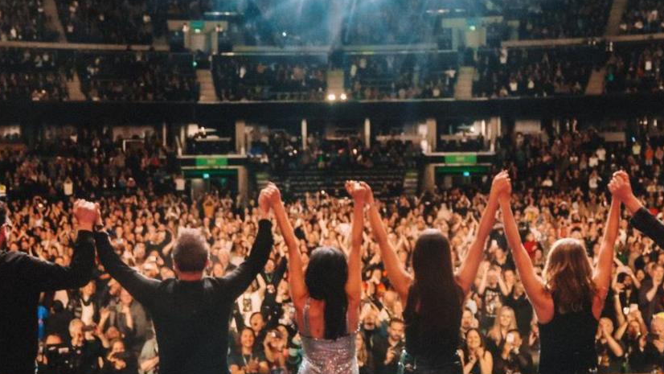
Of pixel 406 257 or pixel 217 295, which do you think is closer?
pixel 217 295

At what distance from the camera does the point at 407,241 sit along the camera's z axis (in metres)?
9.49

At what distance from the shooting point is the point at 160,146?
2180 cm

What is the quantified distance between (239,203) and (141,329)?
11385 millimetres

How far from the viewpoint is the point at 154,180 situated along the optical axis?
66.3ft

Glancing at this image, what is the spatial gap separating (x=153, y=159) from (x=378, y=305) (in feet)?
48.4

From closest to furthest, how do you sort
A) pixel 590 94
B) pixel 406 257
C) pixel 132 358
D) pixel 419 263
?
pixel 419 263, pixel 132 358, pixel 406 257, pixel 590 94

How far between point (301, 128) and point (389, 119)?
10.7 ft

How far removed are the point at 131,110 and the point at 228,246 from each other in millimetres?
15653

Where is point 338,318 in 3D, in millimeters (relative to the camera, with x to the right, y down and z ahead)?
(31, 566, 2957)

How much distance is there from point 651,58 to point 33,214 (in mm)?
17808

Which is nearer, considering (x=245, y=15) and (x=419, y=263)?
(x=419, y=263)

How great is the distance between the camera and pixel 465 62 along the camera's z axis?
80.0 feet

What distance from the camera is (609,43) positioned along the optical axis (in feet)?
75.6

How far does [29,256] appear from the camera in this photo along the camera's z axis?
2.93m

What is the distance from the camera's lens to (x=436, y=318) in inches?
110

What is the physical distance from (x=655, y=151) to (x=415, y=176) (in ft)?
22.4

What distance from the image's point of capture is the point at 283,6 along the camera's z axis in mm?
28557

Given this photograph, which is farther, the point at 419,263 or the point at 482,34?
the point at 482,34

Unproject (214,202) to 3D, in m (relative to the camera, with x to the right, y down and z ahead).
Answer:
(-2.48, 0.35, 14.81)

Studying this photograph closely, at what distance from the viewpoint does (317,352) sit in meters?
3.00

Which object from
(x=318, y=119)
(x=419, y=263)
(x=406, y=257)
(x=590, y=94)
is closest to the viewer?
(x=419, y=263)

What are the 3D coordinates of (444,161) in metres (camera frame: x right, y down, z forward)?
(3.58, -0.77, 22.14)
